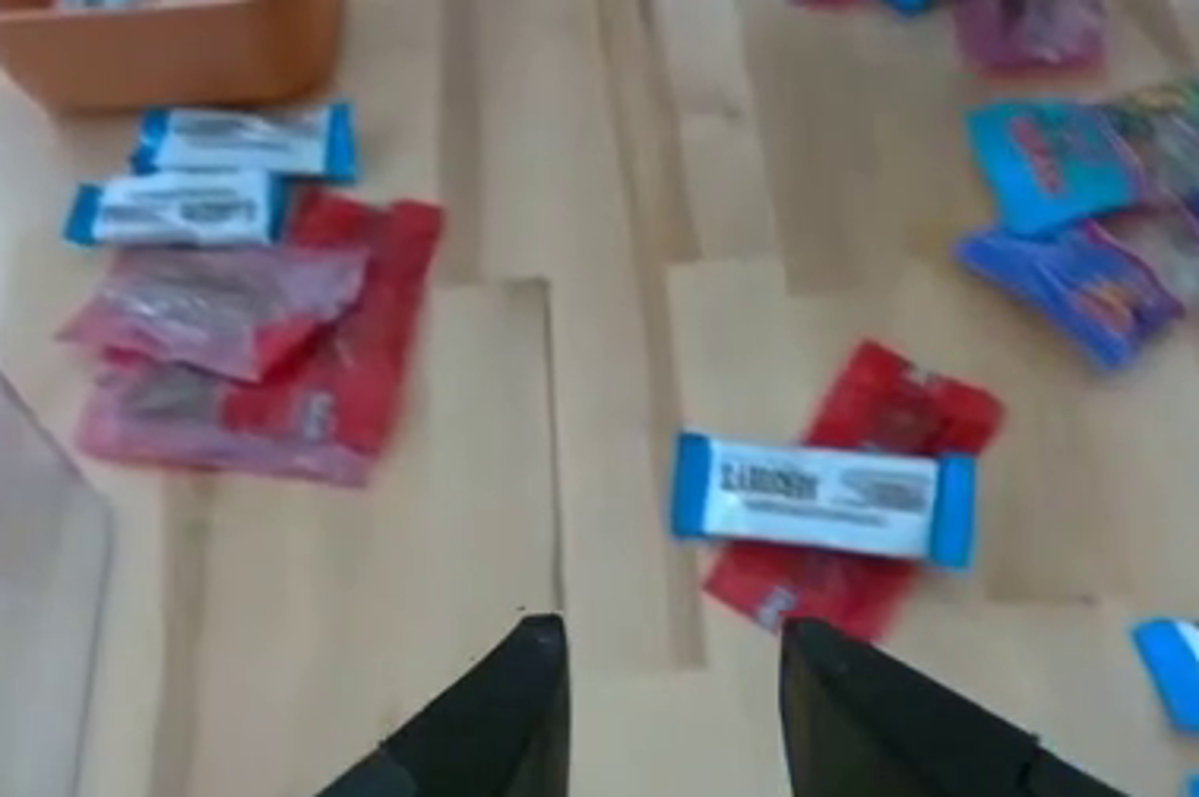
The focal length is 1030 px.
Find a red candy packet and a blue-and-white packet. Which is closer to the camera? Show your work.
Red candy packet: at (219, 308), depth ≈ 37.9 cm
Blue-and-white packet: at (191, 137), depth ≈ 41.8 cm
Depths: 37.9 < 41.8
Closer: red candy packet
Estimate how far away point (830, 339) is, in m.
0.365
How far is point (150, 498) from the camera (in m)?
0.360
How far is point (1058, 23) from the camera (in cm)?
42.0
